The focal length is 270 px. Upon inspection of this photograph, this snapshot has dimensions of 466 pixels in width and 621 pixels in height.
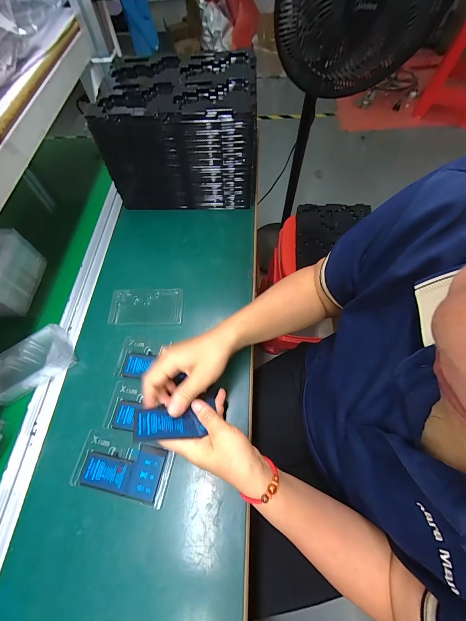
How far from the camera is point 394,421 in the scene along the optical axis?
0.783ft

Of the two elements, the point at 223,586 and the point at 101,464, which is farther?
the point at 101,464

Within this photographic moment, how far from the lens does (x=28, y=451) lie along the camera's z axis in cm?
37.2

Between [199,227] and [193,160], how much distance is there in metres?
0.123

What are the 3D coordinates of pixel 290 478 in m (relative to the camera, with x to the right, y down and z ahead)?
(0.072, 0.210, 0.328)

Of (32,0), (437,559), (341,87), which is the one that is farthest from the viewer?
(341,87)

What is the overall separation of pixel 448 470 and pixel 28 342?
54.2 cm

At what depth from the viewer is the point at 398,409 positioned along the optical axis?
234mm

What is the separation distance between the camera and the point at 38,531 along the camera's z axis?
322mm

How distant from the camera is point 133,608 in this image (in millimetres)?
287

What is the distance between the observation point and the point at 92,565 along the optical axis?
1.017 ft

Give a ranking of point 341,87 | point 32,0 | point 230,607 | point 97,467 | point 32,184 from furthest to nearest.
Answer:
point 32,184 → point 341,87 → point 32,0 → point 97,467 → point 230,607

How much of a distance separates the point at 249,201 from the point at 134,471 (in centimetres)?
52.3

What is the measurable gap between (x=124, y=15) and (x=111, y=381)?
101.99 inches

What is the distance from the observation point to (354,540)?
28.4cm

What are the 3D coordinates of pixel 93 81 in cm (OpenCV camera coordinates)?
(-28.9, -47.3, 56.4)

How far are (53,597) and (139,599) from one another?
0.345 feet

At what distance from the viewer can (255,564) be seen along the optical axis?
18.16 inches

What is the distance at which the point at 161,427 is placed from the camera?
30.3cm

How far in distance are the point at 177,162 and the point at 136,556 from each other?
60.2 centimetres

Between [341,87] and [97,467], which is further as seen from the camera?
[341,87]

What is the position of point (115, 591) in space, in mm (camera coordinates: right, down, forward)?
(-139, 332, 297)

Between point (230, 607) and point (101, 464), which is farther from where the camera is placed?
point (101, 464)
